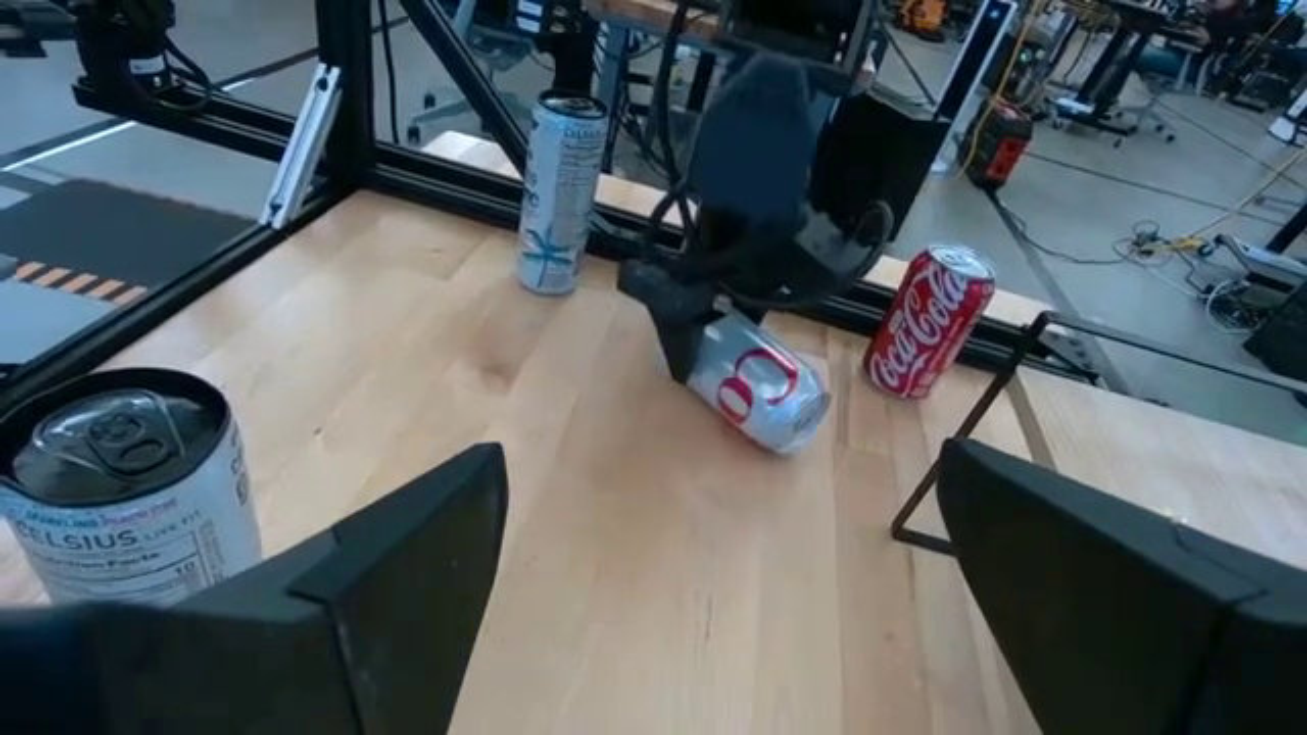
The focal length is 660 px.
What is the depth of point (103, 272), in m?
1.689
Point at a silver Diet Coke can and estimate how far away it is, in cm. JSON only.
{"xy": [760, 386], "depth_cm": 43.4}
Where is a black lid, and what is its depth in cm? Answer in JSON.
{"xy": [119, 431], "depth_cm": 18.5}
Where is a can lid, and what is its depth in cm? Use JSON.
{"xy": [960, 258], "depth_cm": 49.9}
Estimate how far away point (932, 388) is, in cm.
55.6
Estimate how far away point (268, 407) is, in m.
0.405
